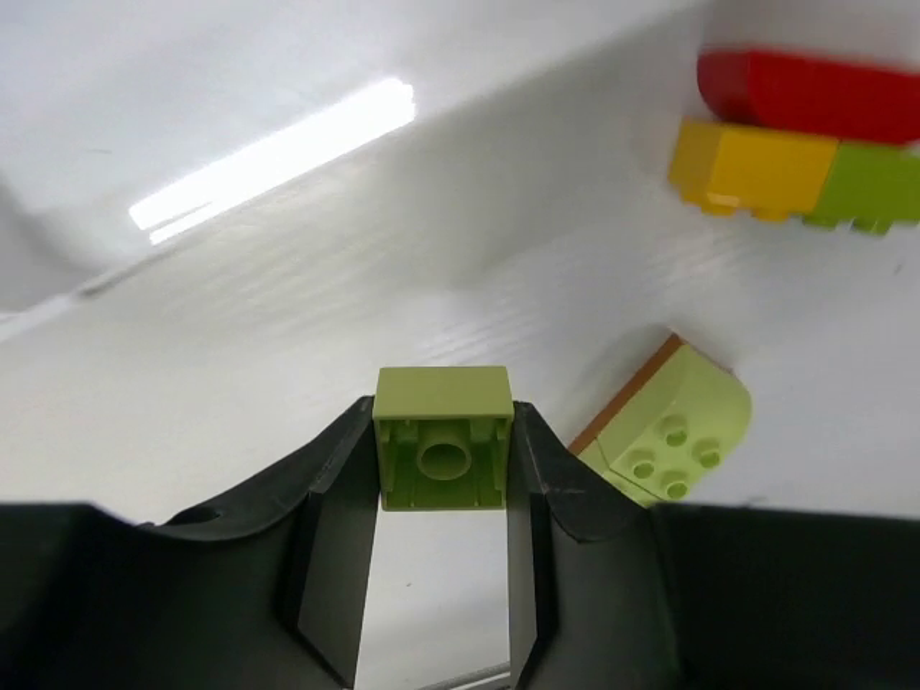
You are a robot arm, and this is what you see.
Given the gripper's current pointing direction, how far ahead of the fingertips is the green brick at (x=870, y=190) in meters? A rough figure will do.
0.05 m.

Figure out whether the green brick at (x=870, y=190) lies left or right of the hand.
Right.

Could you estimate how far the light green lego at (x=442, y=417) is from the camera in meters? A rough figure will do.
0.13 m.

